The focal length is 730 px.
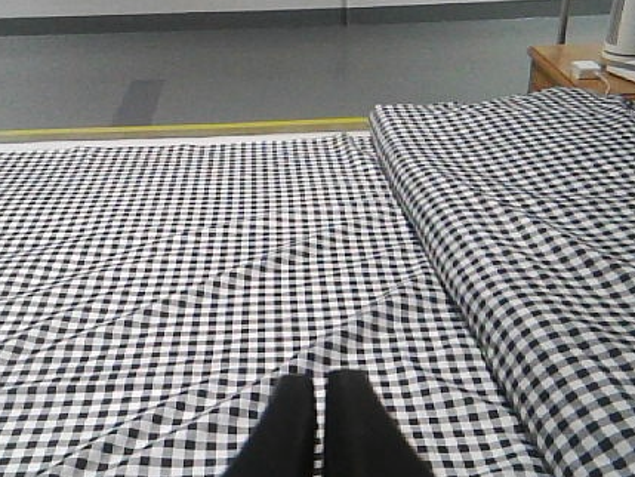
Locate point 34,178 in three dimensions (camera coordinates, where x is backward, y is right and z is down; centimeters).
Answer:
(-137.4, -52.8, -11.2)

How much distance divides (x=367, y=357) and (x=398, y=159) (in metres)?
0.478

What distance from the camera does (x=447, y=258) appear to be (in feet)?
3.175

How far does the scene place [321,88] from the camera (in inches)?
143.98

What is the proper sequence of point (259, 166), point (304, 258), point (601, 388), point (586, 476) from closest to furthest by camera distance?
point (586, 476) → point (601, 388) → point (304, 258) → point (259, 166)

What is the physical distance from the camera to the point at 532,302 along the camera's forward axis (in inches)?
31.69

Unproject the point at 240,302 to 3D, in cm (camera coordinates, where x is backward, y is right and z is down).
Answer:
(-96.9, -10.2, 8.6)

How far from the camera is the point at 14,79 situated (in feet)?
13.080

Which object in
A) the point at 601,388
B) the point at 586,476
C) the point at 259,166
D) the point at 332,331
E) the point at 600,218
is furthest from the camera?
the point at 259,166

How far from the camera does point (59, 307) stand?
972 millimetres

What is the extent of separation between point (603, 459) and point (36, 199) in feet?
3.367

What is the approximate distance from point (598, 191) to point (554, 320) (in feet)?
1.168

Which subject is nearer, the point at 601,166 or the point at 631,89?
the point at 601,166

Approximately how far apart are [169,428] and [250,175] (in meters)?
0.681

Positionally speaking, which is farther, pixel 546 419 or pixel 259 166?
pixel 259 166

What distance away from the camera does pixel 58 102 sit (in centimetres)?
357.0

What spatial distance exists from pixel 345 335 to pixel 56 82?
135.30 inches

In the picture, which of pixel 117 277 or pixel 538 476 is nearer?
pixel 538 476

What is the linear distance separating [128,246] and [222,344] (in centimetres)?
31.4

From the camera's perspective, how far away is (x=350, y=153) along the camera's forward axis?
56.60 inches

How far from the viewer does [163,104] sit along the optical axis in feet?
11.399

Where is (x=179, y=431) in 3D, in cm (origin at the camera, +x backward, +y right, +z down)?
(-74.9, -14.1, 19.8)

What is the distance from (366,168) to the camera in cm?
137.0
